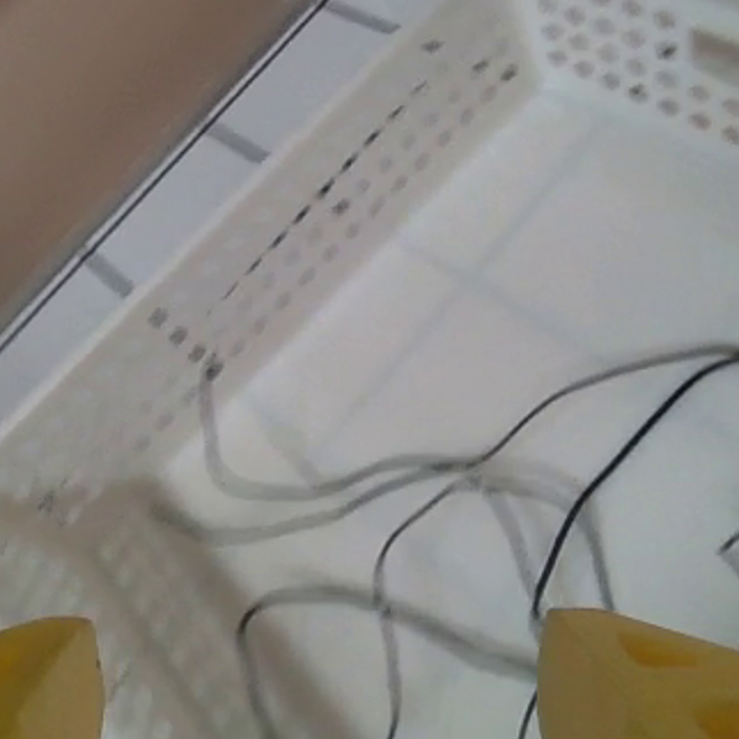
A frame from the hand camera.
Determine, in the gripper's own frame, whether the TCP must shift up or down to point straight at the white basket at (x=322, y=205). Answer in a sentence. It's down in the gripper's frame.
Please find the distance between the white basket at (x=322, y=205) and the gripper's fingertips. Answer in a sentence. I estimate 0.308 metres.
